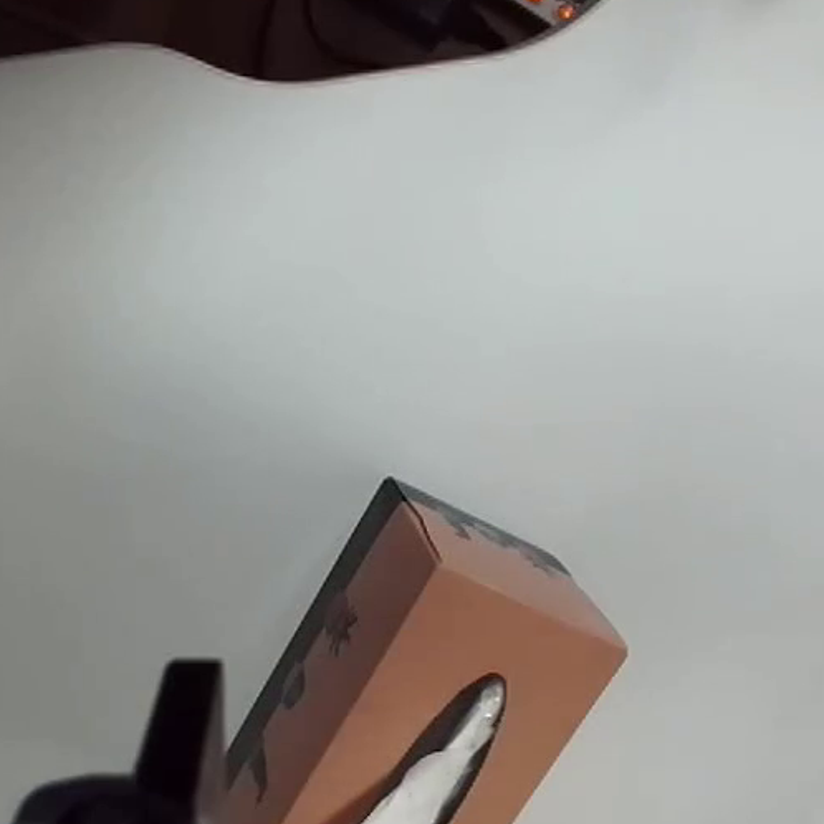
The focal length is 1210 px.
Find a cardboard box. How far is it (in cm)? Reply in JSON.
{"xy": [449, 606], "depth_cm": 58.0}
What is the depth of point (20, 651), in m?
0.685
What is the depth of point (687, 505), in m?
0.721
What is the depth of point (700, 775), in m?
0.808
